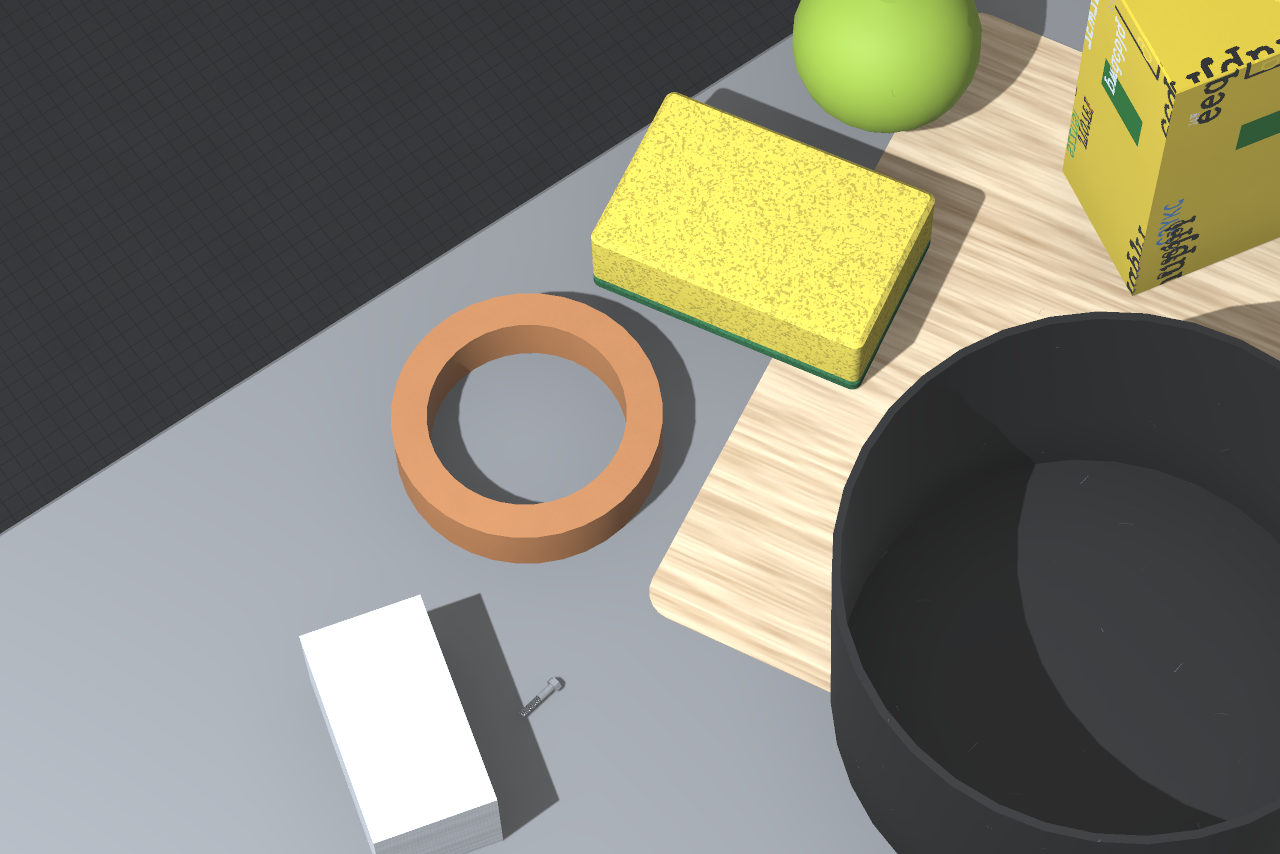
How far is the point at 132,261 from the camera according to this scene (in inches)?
96.87

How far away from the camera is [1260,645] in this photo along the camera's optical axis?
1.404 m

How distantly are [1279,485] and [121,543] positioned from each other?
1.431 feet

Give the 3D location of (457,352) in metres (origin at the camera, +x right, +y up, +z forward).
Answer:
(-0.070, 0.029, 1.442)

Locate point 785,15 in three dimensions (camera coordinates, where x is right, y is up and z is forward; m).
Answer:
(0.098, 0.277, 2.534)

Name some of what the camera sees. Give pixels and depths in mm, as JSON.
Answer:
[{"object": "sponge", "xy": [762, 239], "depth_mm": 1444}]

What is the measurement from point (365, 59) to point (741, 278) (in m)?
1.127

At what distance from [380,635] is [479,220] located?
112.0cm

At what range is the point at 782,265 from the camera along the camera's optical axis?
56.63 inches

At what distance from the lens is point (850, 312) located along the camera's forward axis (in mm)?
1429

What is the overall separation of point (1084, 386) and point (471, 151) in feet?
3.783

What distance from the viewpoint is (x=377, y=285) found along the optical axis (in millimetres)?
2450

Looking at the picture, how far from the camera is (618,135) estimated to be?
2.496 meters

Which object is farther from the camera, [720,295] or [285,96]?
[285,96]

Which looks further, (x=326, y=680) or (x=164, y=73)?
(x=164, y=73)

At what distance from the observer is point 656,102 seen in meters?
2.506

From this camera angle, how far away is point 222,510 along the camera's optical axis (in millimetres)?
1440

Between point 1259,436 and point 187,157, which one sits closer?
point 1259,436
